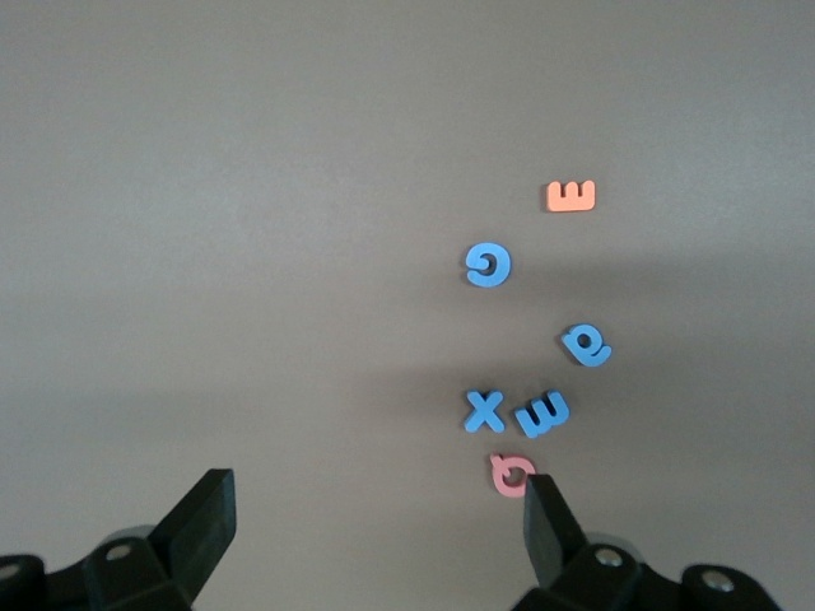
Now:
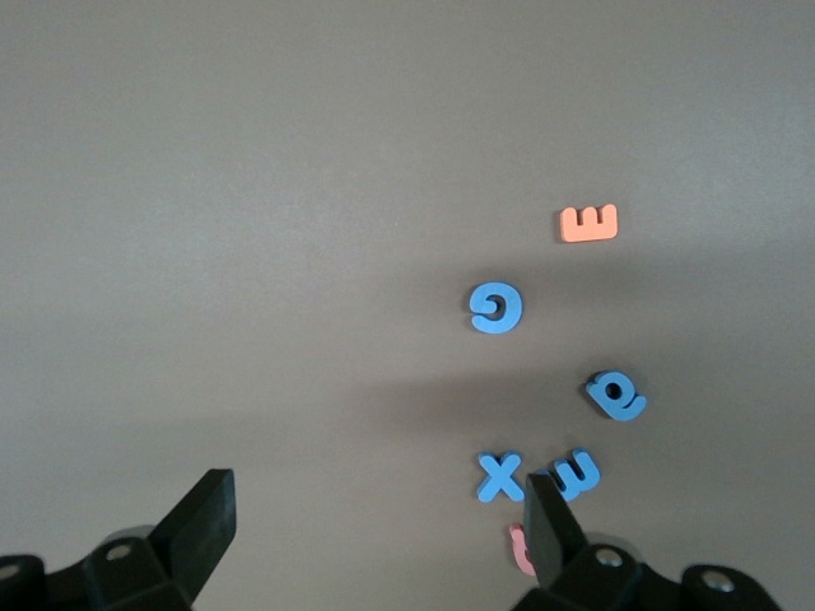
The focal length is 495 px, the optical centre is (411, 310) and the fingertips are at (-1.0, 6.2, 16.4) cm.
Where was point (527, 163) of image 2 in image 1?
[521, 142]
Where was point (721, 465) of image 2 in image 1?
[672, 409]
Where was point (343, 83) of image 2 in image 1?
[366, 63]
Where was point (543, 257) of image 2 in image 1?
[530, 224]
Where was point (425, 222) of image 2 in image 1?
[431, 188]
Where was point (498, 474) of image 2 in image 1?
[483, 408]
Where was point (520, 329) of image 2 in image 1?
[508, 284]
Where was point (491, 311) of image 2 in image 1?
[484, 268]
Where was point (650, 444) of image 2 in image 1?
[613, 388]
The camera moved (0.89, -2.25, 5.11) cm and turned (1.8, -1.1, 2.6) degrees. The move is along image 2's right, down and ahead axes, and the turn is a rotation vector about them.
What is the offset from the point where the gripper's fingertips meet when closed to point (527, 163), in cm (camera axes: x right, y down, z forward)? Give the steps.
In image 1: (521, 142)
Lens distortion: small
Without the rotation = (521, 142) rotated by (-1.8, 1.1, -2.6) degrees = (522, 154)
Parallax in y = 154 − 163 = -9 px, too small to triangulate
Depth by eye ≈ 29.9 cm
Right of the camera = (x − centre x) × depth ÷ focal length = (527 − 411) × 29.9 ÷ 495 = 7.0 cm
Down from the camera = (y − centre y) × depth ÷ focal length = (163 − 310) × 29.9 ÷ 495 = -8.9 cm
From the fingertips = (right, down, depth) − fingertips = (7.0, -8.9, 29.9) − (-1.0, 6.2, 16.4) = (8.0, -15.1, 13.5) cm
Is that point where the fingertips would close? no
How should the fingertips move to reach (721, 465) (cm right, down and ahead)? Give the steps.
In image 1: (672, 409)
Lens distortion: small
Without the rotation = (672, 409) rotated by (-1.8, 1.1, -2.6) degrees = (691, 414)
Parallax in y = 414 − 465 = -51 px
Pixels from centre = 414 − 310 = 104 px
Depth = (focal length × move down − pixels from centre × move ahead) ÷ parallax = (495 × (-2.25) − 104 × 5.11) ÷ (-51) = (-1113.75 − 531.44) ÷ (-51) = -1645.19 ÷ (-51) = 32.3 cm
Right of the camera ≈ 20.5 cm
Down from the camera ≈ 10.2 cm
From the fingertips = (right, down, depth) − fingertips = (20.5, 10.2, 32.3) − (-1.0, 6.2, 16.4) = (21.5, 4.0, 15.9) cm
Is that point where the fingertips would close? no
